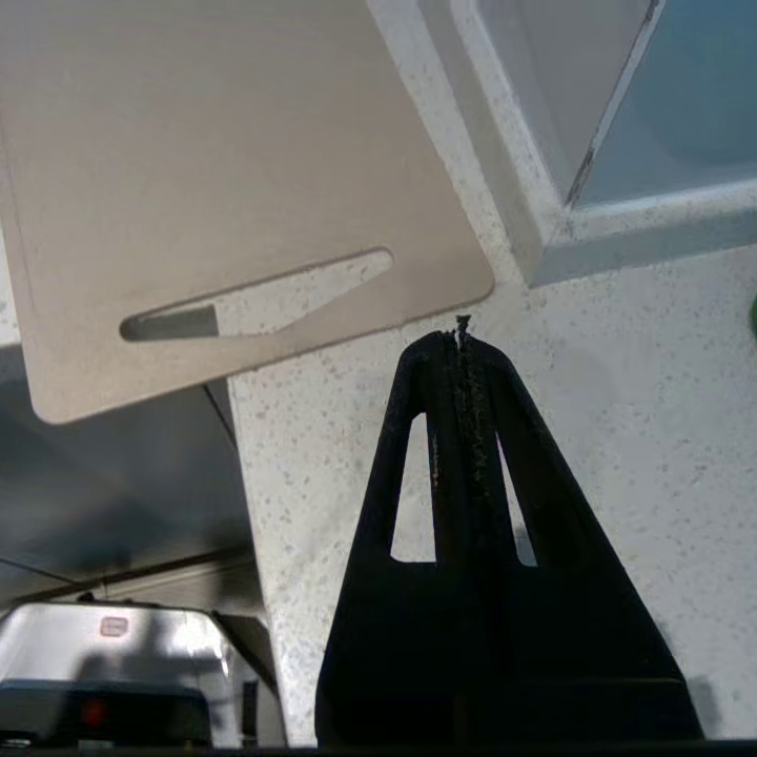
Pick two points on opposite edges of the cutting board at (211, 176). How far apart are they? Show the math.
Actual span ~ 24.6 cm
Opposite edges: (0, 213), (429, 139)
Span in the image = sqrt((429 - 0)**2 + (213 - 139)**2) = 435 px
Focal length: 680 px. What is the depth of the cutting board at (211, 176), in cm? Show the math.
Depth = focal length * actual span / span in the image = 680 * 24.6 / 435 = 38.5 cm
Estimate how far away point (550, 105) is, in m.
0.322
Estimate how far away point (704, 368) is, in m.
0.355
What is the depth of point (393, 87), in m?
0.409
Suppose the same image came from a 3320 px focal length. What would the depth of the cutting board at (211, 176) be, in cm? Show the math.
Depth = focal length * actual span / span in the image = 3320 * 24.6 / 435 = 187.8 cm
